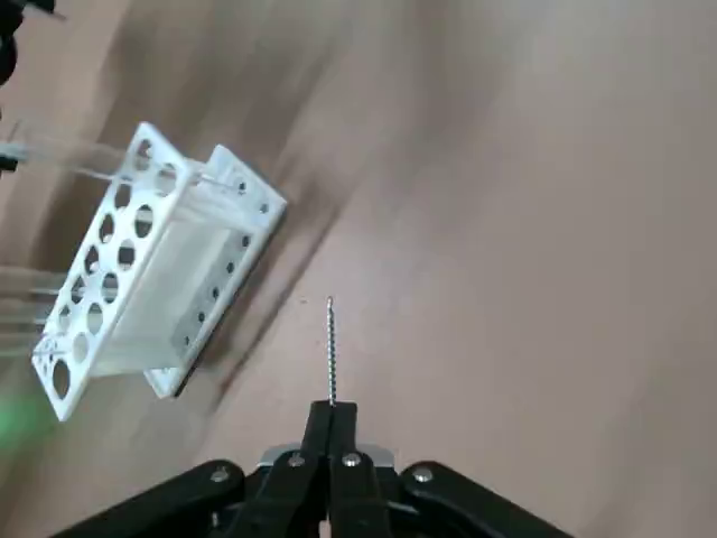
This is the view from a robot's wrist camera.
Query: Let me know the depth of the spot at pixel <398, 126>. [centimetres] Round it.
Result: The camera is 30 cm from the spot at pixel <398, 126>.
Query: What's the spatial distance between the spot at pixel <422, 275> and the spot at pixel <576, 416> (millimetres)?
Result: I'd say 119 mm.
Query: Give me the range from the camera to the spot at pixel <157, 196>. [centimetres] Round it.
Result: Roughly 28 cm.
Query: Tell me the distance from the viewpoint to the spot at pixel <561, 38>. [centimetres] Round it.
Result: Close to 25 cm.
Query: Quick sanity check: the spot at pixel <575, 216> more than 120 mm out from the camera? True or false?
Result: true
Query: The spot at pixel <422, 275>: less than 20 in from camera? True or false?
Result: true
